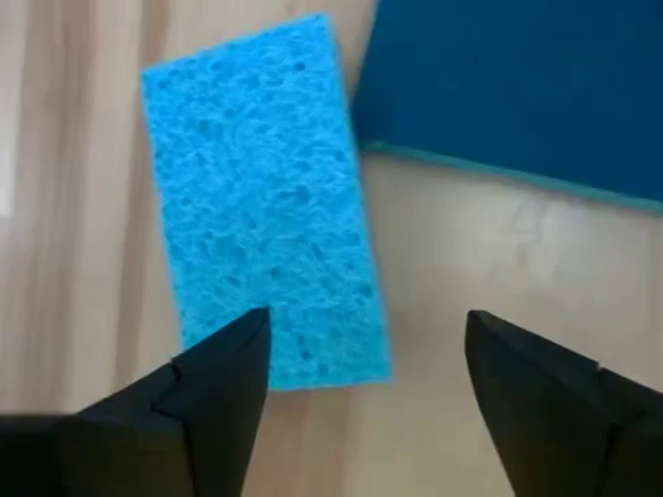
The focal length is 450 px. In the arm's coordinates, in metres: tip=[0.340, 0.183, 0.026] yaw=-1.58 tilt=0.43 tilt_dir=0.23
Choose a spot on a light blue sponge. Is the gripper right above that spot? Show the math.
Light blue sponge: pixel (261, 269)
Where the gripper would land: (371, 320)
Offset right in the image: about -0.032 m
Offset up in the image: about 0.014 m
Image right, in the arm's axes = (cos(yaw), sin(yaw)) = (cos(-1.58), sin(-1.58)) = (-0.009, -1.000)
Image up, in the arm's axes = (-sin(yaw), cos(yaw)) = (1.000, -0.009)
Move = offset right * image right + offset up * image up = -0.032 * (-0.009, -1.000) + 0.014 * (1.000, -0.009) = (0.014, 0.032) m
Goal = tip + move = (0.340, 0.183) + (0.014, 0.032) = (0.354, 0.215) m
Distance to move = sqrt(0.014^2 + 0.032^2) = 0.035 m
Lined up (within 0.02 m)? 0.035 >= 0.02, so no
